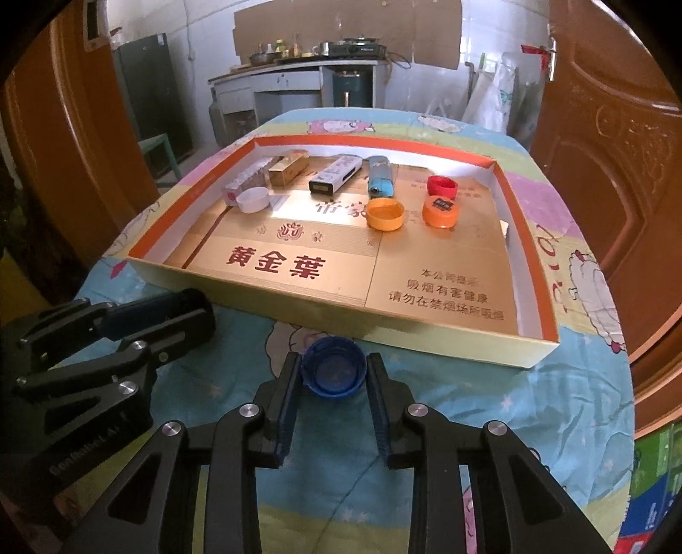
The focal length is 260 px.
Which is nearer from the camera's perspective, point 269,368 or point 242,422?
point 242,422

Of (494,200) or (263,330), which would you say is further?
(494,200)

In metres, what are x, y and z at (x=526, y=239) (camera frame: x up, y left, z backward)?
(0.039, -0.142, -0.158)

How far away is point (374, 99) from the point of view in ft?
4.09

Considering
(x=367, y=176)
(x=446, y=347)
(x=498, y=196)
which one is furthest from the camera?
(x=367, y=176)

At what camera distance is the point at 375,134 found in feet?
1.17

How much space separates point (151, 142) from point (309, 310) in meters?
1.61

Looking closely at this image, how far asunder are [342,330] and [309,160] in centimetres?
23.4

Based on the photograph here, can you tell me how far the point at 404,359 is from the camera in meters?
0.14

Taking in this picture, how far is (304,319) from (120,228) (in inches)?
11.16

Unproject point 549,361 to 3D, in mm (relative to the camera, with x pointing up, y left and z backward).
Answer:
(-45, -139, -126)

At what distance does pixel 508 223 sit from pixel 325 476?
0.758ft

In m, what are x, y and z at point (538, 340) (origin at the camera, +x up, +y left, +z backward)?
(-0.025, -0.102, -0.103)

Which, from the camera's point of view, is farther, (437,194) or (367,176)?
(367,176)

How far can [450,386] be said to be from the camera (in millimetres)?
124

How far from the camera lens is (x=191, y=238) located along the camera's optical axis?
0.21 metres

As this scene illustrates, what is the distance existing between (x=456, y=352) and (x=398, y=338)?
0.109 feet

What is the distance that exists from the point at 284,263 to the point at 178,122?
2.92m

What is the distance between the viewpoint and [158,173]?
1.91m

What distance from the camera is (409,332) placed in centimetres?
12.6

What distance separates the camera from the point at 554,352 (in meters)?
0.13

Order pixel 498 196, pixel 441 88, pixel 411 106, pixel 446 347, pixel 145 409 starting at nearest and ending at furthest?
pixel 145 409, pixel 446 347, pixel 498 196, pixel 441 88, pixel 411 106

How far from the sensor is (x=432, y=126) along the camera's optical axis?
40.1 centimetres
